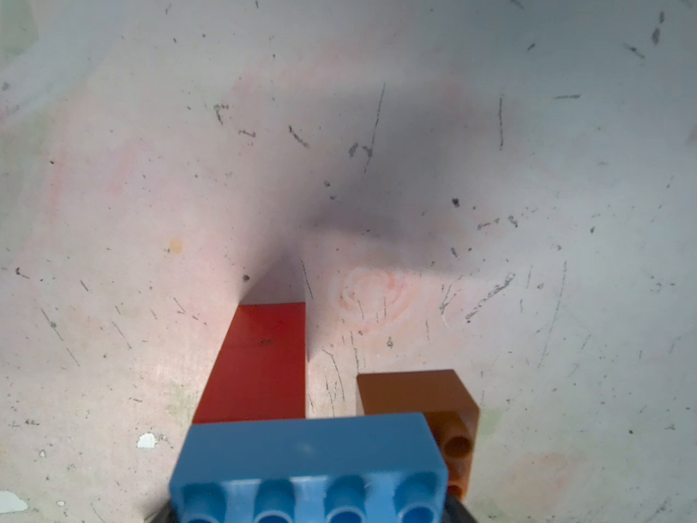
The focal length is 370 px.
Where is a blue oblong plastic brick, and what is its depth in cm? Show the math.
Position in the image: (357, 470)
Edge pixels: (175, 507), (444, 496)
Span in pixels = sqrt((444 - 175)**2 + (507 - 496)**2) = 269 px
Physical span ~ 5.7 cm
Depth = focal length * physical span / span in pixels = 370 * 5.7 / 269 = 7.8 cm
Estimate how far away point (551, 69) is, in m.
0.139
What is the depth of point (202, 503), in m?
0.076
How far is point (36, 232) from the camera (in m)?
0.163
